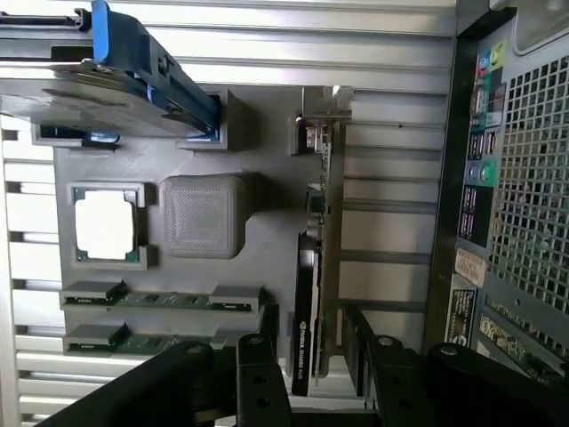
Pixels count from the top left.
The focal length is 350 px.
The picture puts the processor chip located at (106, 224) at a depth of 10.0 inches.
The surface at (326, 277) appears at a camera distance of 10.4 inches.
From where the picture was taken, the open computer case located at (516, 177) is about 7.3 inches away.
The range from the camera to the grey holder tray located at (267, 222) is 10.4 inches.
The actual distance between the grey holder tray located at (267, 222) and the gpu located at (307, 293) is close to 3.4 inches.
The distance from the camera to the surface at (92, 237) is 10.0 inches.
Measured from the camera, the farther of the surface at (315, 158) and the gpu located at (307, 293) is the surface at (315, 158).
For the surface at (419, 185) versus the surface at (310, 103), closer to the camera is the surface at (310, 103).
